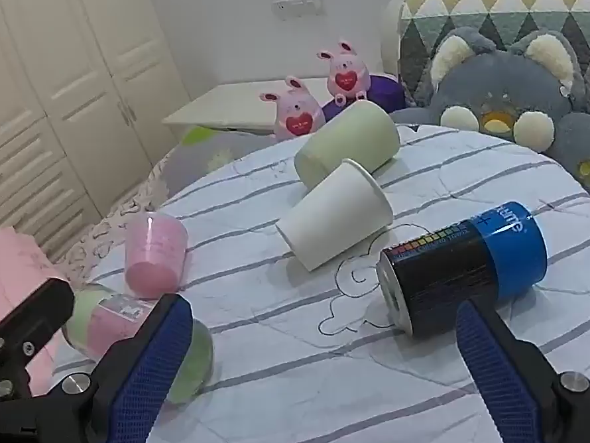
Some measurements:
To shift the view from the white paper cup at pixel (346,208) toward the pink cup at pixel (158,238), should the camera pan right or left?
left

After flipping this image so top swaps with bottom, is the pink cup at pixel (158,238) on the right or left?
left

